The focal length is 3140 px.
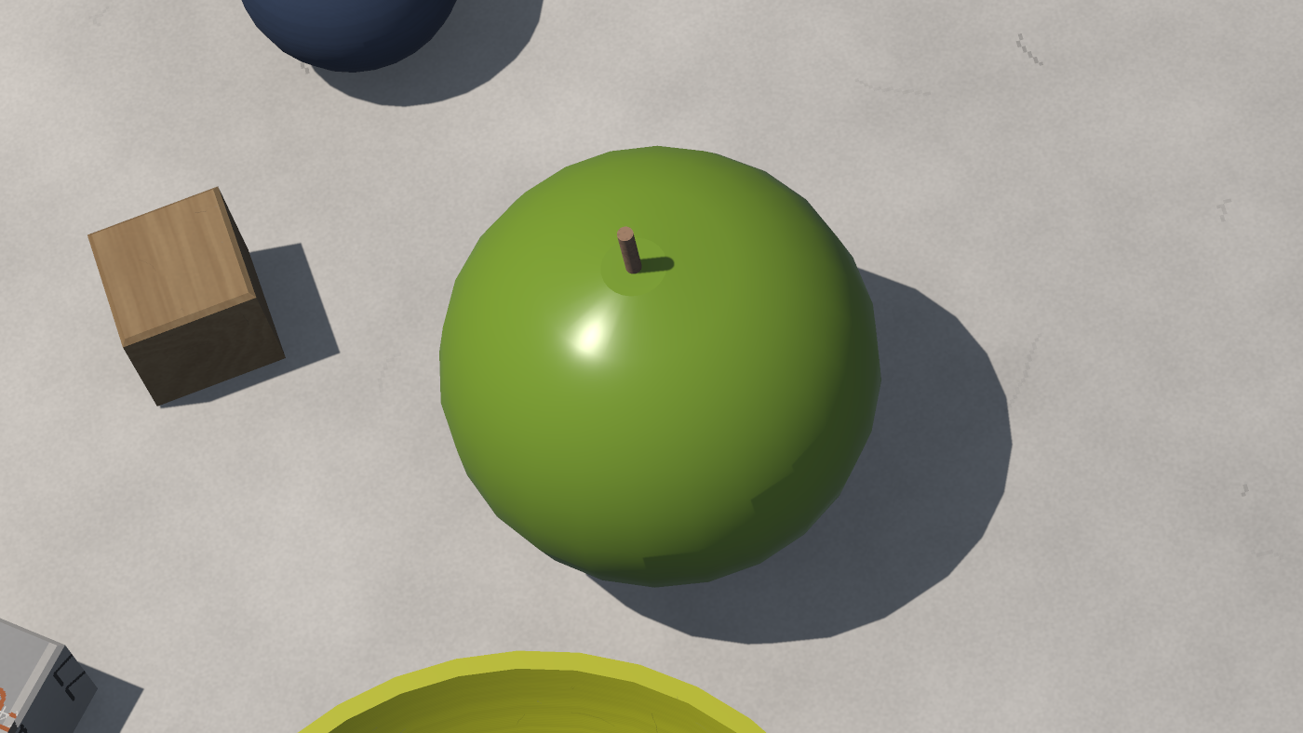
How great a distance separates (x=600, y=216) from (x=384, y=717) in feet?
0.279

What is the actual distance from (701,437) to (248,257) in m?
0.119

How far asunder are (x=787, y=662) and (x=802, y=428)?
2.07 inches

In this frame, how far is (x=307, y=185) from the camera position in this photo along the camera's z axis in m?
0.574

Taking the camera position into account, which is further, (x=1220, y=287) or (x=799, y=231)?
(x=1220, y=287)

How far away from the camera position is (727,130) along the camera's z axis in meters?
0.568

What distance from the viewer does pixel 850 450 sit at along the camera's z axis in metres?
0.496

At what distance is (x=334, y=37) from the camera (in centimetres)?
55.7

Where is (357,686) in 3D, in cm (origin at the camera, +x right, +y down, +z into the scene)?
(-4.9, 5.4, 52.6)

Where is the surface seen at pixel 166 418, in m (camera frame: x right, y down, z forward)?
(-0.086, 0.009, 0.555)

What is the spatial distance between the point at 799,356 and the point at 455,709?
77 mm

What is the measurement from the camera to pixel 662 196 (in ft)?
1.602

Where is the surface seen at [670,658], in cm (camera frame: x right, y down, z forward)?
(0.3, 4.8, 52.2)

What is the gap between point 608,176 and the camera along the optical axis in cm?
49.4

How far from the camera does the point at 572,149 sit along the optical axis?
57.0cm

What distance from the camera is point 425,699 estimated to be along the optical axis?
1.604 feet

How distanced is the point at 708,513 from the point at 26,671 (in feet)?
0.385

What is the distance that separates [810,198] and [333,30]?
0.090m

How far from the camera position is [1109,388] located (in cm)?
53.5
